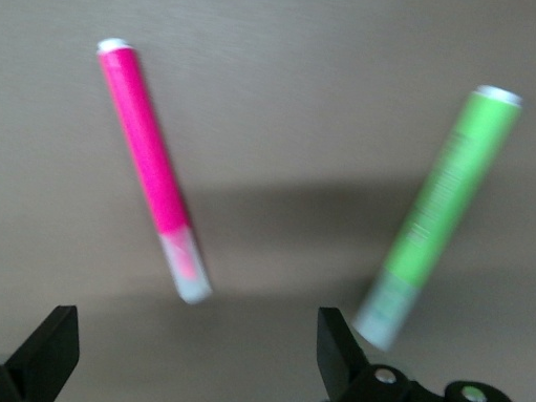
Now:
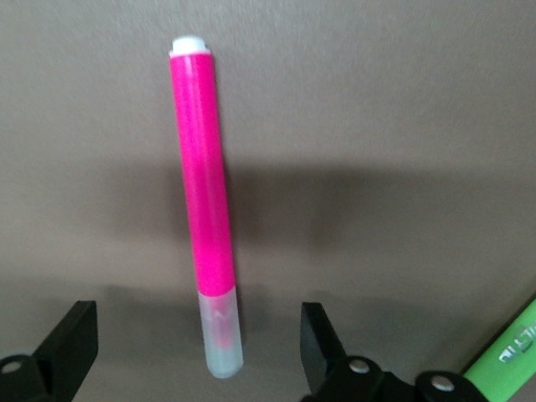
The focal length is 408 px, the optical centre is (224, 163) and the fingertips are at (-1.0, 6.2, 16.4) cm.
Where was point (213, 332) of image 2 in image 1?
[178, 264]
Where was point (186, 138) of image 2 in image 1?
[120, 115]
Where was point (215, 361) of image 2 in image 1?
[184, 289]
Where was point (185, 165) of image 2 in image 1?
[127, 135]
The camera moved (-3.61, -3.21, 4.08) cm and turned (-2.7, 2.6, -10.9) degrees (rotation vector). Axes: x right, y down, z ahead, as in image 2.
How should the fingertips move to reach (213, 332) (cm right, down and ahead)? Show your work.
Match in image 1: (178, 264)
Lens distortion: small
Without the rotation = (178, 264) rotated by (2.7, -2.6, 10.9) degrees = (143, 232)
Disparity in y = 232 - 332 = -100 px
Pixels from centre = 232 - 163 = 69 px
Depth = (focal length * move down - pixels from centre * move ahead) / disparity = (408 * (-3.21) - 69 * 4.08) / (-100) = (-1309.68 - 281.52) / (-100) = -1591.2 / (-100) = 15.9 cm
Right of the camera = (x - centre x) * depth / focal length = (213 - 224) * 15.9 / 408 = -0.4 cm
Down from the camera = (y - centre y) * depth / focal length = (332 - 163) * 15.9 / 408 = 6.6 cm
From the fingertips = (right, down, depth) - fingertips = (-0.4, 6.6, 15.9) - (-1.0, 6.2, 16.4) = (0.6, 0.4, -0.5) cm
Would closing now pinch that exact spot? yes
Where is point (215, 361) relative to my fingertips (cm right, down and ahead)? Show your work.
Match in image 1: (184, 289)
Lens distortion: small
Without the rotation = (184, 289) rotated by (2.7, -2.6, 10.9) degrees = (145, 258)
Disparity in y = 258 - 361 = -103 px
Pixels from centre = 258 - 163 = 95 px
Depth = (focal length * move down - pixels from centre * move ahead) / disparity = (408 * (-3.21) - 95 * 4.08) / (-103) = (-1309.68 - 387.6) / (-103) = -1697.28 / (-103) = 16.5 cm
Right of the camera = (x - centre x) * depth / focal length = (215 - 224) * 16.5 / 408 = -0.4 cm
Down from the camera = (y - centre y) * depth / focal length = (361 - 163) * 16.5 / 408 = 8.0 cm
From the fingertips = (right, down, depth) - fingertips = (-0.4, 8.0, 16.5) - (-1.0, 6.2, 16.4) = (0.6, 1.8, 0.1) cm
Would closing now pinch that exact spot? no
